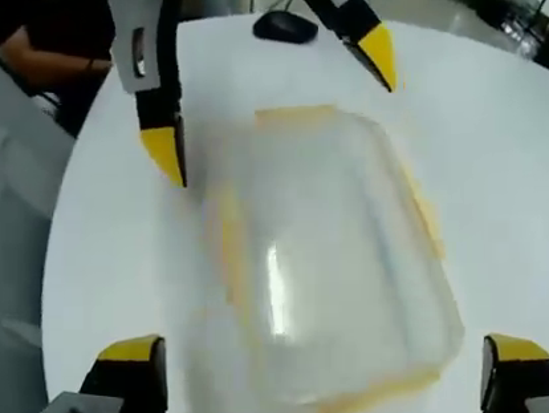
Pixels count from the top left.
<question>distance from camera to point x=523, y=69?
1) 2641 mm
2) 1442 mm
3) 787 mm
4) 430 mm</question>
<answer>4</answer>
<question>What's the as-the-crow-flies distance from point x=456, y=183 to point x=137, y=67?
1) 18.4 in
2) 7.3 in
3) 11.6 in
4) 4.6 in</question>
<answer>3</answer>
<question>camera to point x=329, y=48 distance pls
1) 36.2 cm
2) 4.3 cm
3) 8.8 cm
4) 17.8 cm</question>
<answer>1</answer>
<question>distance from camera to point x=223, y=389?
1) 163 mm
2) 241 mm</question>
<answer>1</answer>
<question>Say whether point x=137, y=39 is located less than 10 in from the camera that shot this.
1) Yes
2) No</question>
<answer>1</answer>
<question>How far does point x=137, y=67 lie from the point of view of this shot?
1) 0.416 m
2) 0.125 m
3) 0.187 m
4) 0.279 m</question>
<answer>2</answer>
